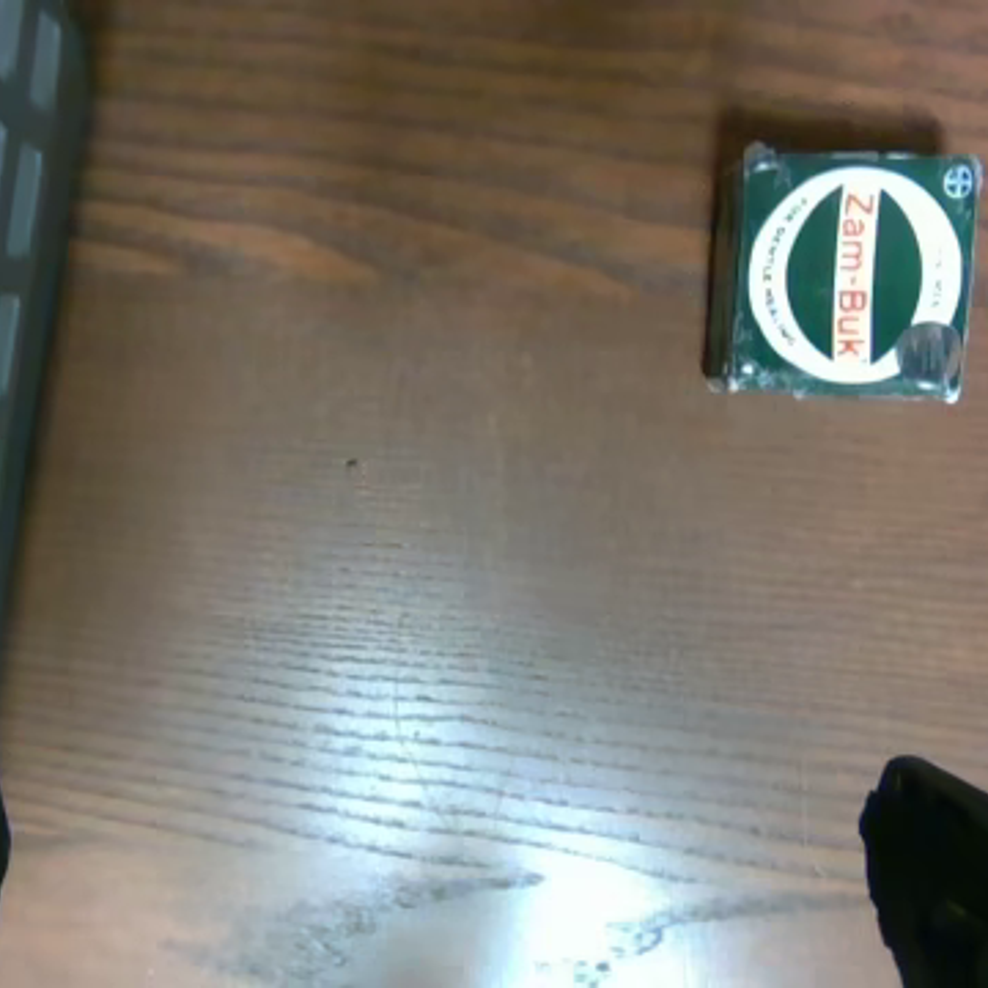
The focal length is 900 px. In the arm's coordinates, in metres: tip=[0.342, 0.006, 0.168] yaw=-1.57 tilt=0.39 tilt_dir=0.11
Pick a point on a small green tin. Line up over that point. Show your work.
Small green tin: at (841, 275)
Going straight down, the gripper lands at: (448, 566)
Gap right in the image ≈ 0.103 m
Gap up in the image ≈ 0.084 m
Image right, in the arm's axes = (cos(yaw), sin(yaw)) = (cos(-1.57), sin(-1.57)) = (0.001, -1.000)
Image up, in the arm's axes = (-sin(yaw), cos(yaw)) = (1.000, 0.001)
Move = gap right × image right + gap up × image up = 0.103 × (0.001, -1.000) + 0.084 × (1.000, 0.001) = (0.084, -0.103) m
New position = tip + move = (0.342, 0.006) + (0.084, -0.103) = (0.426, -0.097) m
Distance to move = √(0.084² + (-0.103)²) = 0.133 m
Lined up to begin with (within 0.02 m)? 0.133 ≥ 0.02, so no
